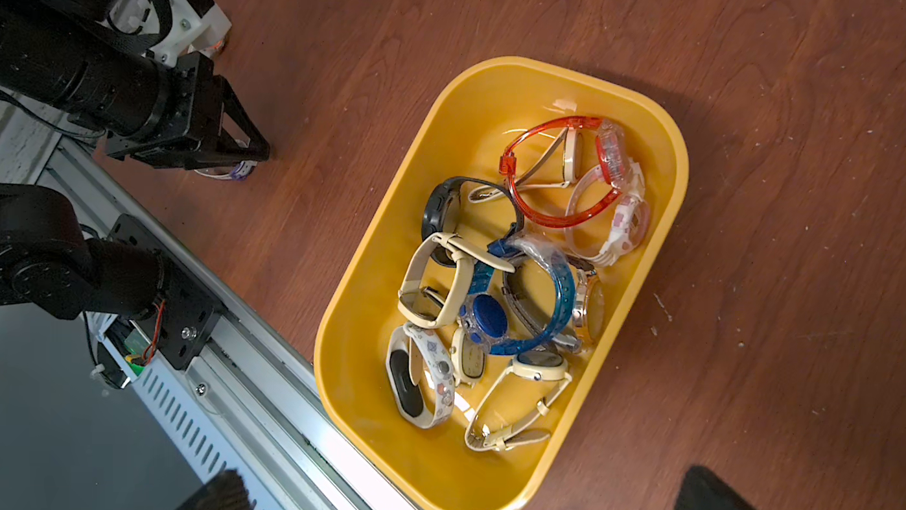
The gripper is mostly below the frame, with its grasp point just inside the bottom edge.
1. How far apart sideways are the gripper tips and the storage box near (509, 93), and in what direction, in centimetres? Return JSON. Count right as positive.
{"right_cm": 2.8}
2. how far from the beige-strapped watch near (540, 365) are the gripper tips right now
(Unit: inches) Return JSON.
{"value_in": 6.8}
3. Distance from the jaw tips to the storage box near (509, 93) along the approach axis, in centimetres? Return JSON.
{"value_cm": 25.0}
